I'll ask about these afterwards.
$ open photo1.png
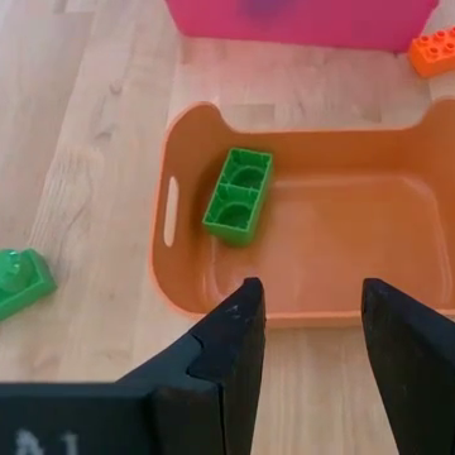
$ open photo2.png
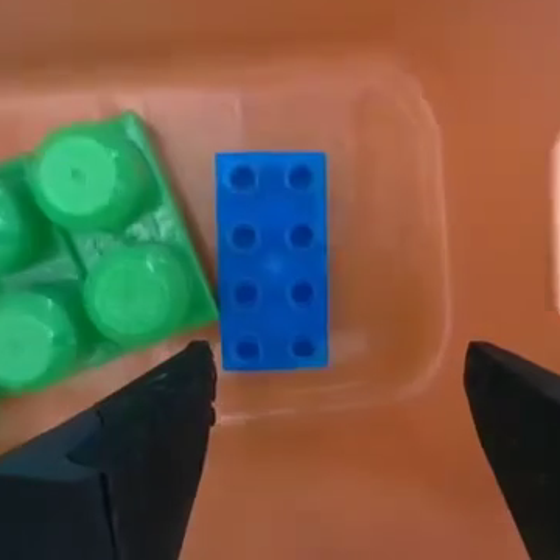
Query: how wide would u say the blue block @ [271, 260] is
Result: 2.8 centimetres
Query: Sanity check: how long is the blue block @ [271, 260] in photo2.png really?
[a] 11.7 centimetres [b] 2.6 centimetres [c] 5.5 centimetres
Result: [c]
